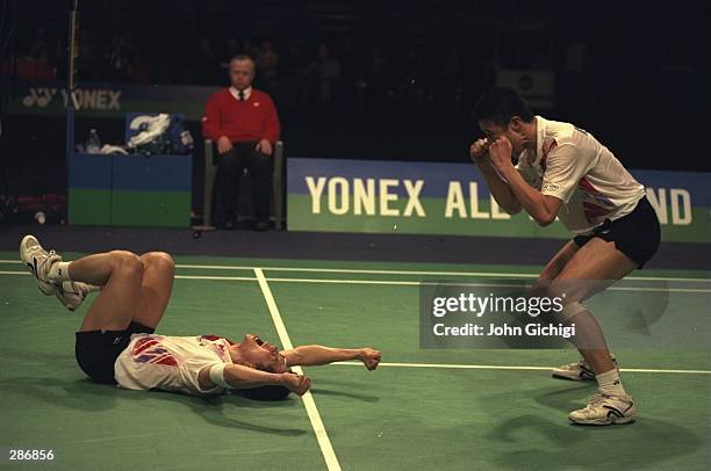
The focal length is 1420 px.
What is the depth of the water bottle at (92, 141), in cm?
1373.4
